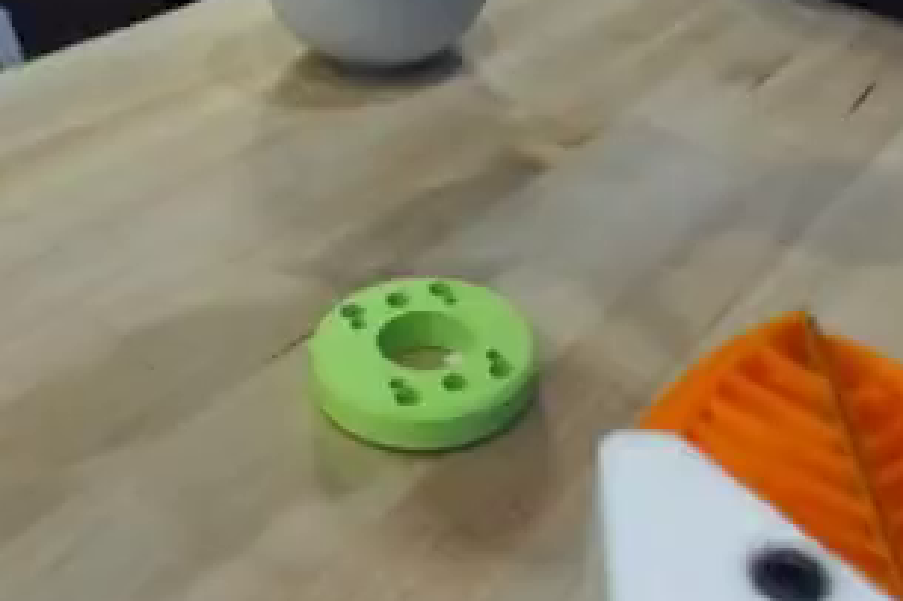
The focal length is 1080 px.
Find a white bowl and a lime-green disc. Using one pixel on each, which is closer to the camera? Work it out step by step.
White bowl: at (368, 19), depth ≈ 61.3 cm
Lime-green disc: at (421, 347), depth ≈ 44.2 cm
Comparison: 44.2 < 61.3
Closer: lime-green disc
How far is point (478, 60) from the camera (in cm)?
69.3
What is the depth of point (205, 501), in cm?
37.7
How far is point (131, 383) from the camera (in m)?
0.425
